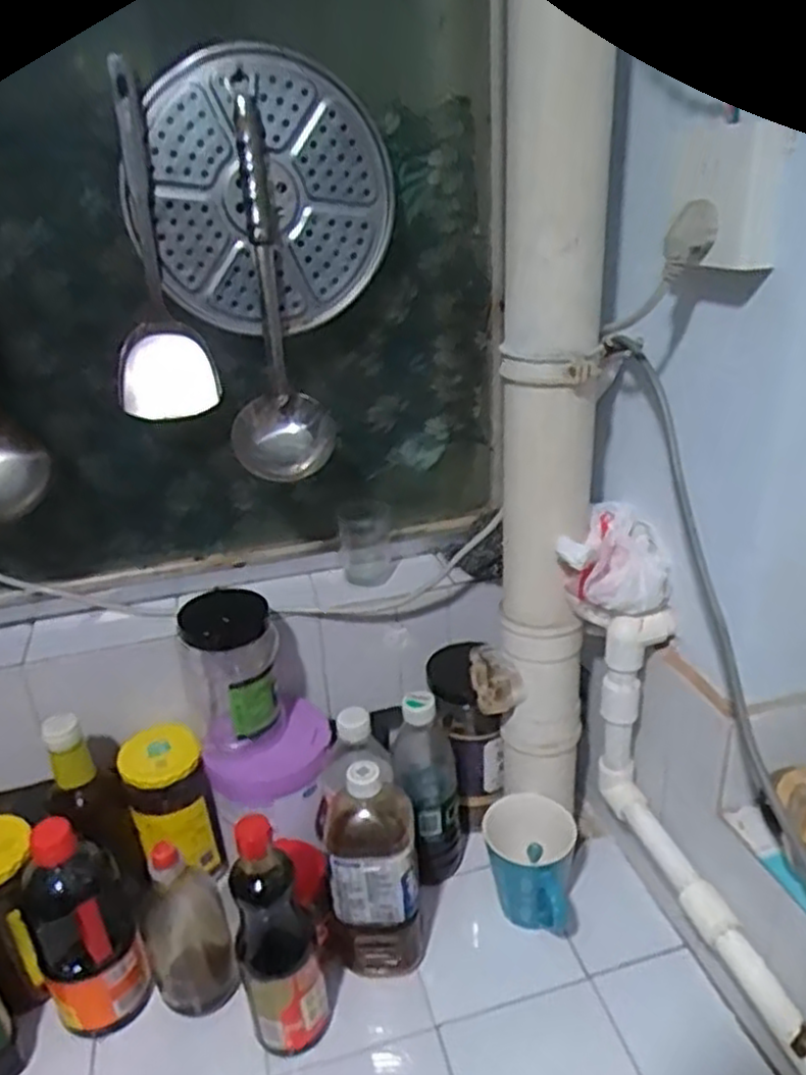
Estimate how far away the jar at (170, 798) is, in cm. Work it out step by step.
Edges: (176, 722), (207, 873)
Real size ≈ 16.0 cm
Apparent size = √((207 - 176)² + (873 - 722)²) = 154 px
Focal length ≈ 770 px
Depth = focal length × real size / apparent size = 770 × 16.0 / 154 = 80.0 cm
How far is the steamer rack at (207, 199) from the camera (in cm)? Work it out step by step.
Edges: (259, 42), (259, 336)
Real size ≈ 27.8 cm
Apparent size = 336 - 42 = 294 px
Depth = focal length × real size / apparent size = 770 × 27.8 / 294 = 72.8 cm
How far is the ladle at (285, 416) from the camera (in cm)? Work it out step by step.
Edges: (247, 77), (247, 471)
Real size ≈ 36.4 cm
Apparent size = 471 - 77 = 394 px
Depth = focal length × real size / apparent size = 770 × 36.4 / 394 = 71.1 cm
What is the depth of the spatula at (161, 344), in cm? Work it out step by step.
Edges: (121, 56), (133, 419)
Real size ≈ 33.7 cm
Apparent size = √((133 - 121)² + (419 - 56)²) = 363 px
Depth = focal length × real size / apparent size = 770 × 33.7 / 363 = 71.5 cm
